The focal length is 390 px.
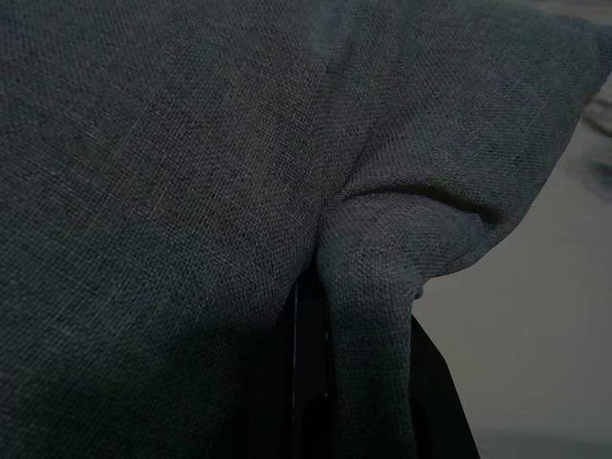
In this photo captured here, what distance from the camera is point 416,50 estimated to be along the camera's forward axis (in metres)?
0.106

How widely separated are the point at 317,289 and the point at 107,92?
5.9 centimetres

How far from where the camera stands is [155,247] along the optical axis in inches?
2.94

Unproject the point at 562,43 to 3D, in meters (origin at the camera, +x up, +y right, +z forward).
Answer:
(0.051, 0.072, 0.108)

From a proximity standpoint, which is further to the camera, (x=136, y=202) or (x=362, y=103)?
(x=362, y=103)

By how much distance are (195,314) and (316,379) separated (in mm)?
27

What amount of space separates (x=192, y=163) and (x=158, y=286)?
0.084 feet

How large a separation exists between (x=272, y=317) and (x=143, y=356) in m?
0.027

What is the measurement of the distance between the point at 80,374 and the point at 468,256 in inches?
3.40

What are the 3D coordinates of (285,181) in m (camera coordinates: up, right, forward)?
(0.010, -0.004, 0.089)

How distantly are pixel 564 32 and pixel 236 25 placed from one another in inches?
3.58

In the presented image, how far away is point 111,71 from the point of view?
0.080 m

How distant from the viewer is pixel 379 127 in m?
0.101

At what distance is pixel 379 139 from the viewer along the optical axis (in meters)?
0.099

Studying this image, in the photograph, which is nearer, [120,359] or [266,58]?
[120,359]

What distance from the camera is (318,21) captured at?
0.336 ft

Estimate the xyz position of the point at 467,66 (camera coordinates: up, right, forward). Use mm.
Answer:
(42, 43, 102)

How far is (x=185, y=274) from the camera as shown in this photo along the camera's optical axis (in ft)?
0.250

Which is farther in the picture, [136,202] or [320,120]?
[320,120]

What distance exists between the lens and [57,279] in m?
0.068

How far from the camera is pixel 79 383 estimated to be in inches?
2.63
